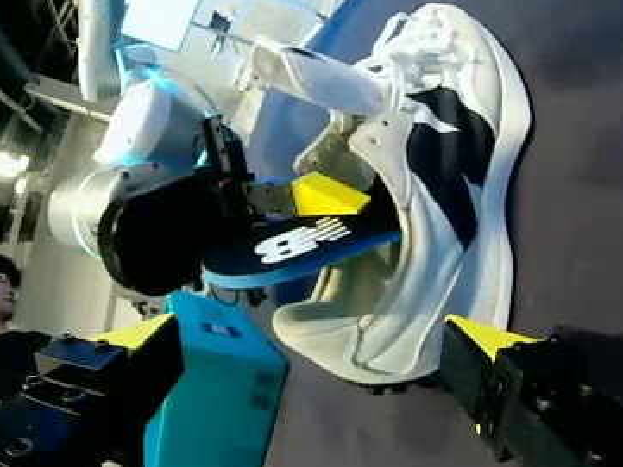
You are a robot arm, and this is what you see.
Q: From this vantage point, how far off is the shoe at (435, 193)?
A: 17.7 centimetres
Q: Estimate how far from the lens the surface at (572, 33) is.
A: 16.6 centimetres
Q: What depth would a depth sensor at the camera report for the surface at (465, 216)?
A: 18.3 centimetres
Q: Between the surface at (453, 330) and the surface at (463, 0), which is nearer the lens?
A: the surface at (453, 330)
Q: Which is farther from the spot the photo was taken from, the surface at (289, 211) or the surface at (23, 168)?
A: the surface at (23, 168)
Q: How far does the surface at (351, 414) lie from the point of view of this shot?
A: 29.4 centimetres
